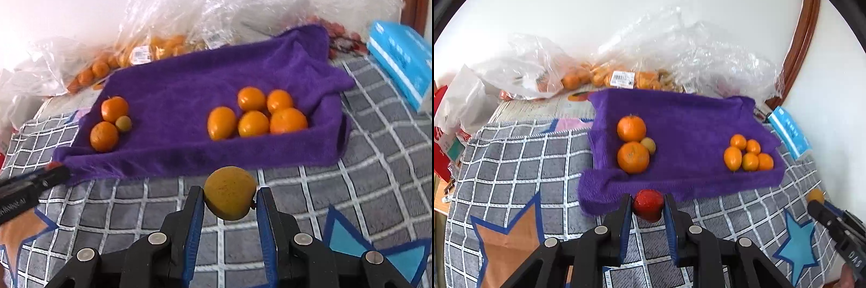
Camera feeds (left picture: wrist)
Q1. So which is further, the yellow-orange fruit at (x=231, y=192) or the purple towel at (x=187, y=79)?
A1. purple towel

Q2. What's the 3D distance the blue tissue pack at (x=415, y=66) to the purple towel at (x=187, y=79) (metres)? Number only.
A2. 0.341

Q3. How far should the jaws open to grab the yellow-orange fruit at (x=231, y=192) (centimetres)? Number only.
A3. 2.5

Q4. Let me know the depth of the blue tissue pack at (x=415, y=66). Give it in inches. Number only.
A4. 8.8

